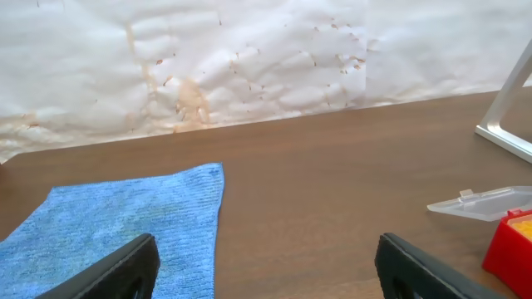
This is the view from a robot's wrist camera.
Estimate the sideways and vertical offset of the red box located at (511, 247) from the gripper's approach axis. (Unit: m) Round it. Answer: Move 0.20 metres right and 0.10 metres down.
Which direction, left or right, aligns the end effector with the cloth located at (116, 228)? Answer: It's left for the cloth located at (116, 228).
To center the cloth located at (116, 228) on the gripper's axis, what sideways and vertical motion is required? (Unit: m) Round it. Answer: You'd move 0.20 metres left and 0.17 metres down.
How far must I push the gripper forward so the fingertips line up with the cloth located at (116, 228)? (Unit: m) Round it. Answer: The cloth located at (116, 228): 0.18 metres.
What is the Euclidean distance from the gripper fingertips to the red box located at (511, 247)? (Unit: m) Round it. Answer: 0.25 metres.
